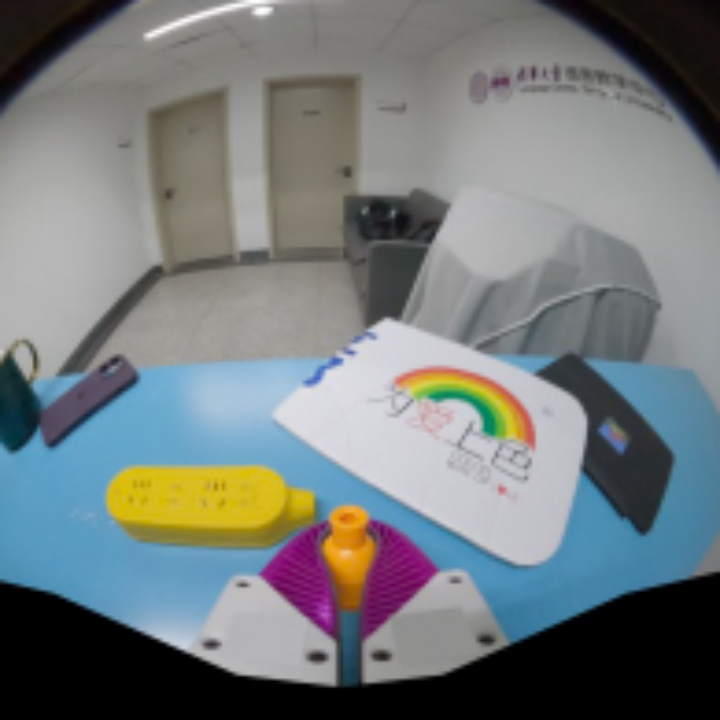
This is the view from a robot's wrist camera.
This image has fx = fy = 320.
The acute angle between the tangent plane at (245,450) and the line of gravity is 90°.
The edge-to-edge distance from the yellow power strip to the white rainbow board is 45 millimeters.
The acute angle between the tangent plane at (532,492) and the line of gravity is 86°.
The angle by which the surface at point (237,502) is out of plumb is 89°.
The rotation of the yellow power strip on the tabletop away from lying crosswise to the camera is 8°.
